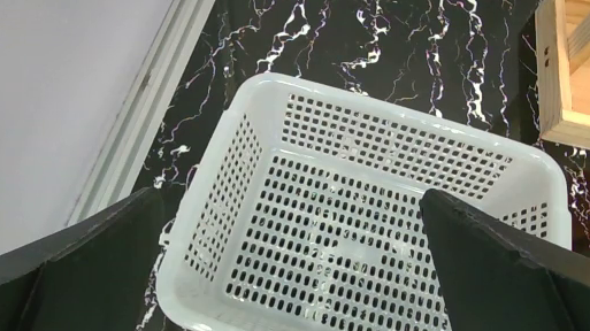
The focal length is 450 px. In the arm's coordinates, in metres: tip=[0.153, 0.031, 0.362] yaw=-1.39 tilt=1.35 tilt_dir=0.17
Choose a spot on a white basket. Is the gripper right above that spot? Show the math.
White basket: at (298, 263)
Going straight down, the gripper lands at: (276, 320)
Offset right in the image ≈ 0.021 m
Offset up in the image ≈ 0.059 m
Image right, in the arm's axes = (cos(yaw), sin(yaw)) = (cos(-1.39), sin(-1.39)) = (0.180, -0.984)
Image up, in the arm's axes = (-sin(yaw), cos(yaw)) = (0.984, 0.180)
Move = offset right * image right + offset up * image up = 0.021 * (0.180, -0.984) + 0.059 * (0.984, 0.180) = (0.062, -0.010) m
Target = tip + move = (0.153, 0.031) + (0.062, -0.010) = (0.215, 0.021) m
Length of the move = sqrt(0.062^2 + (-0.010)^2) = 0.063 m
Lined up (within 0.02 m)? 0.063 >= 0.02, so no
